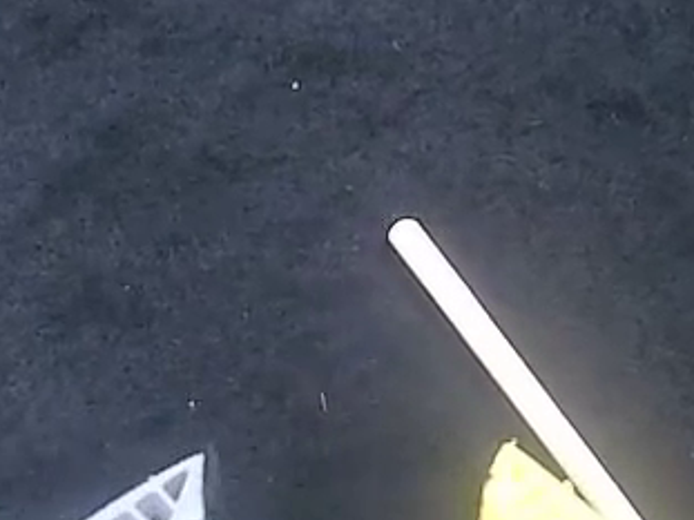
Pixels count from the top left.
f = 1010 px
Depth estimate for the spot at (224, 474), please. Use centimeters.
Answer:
15.7
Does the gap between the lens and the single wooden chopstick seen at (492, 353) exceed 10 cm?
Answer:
yes
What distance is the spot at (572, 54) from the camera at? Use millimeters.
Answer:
181
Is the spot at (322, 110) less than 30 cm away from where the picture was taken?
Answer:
yes
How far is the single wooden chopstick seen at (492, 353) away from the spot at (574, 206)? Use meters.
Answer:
0.030
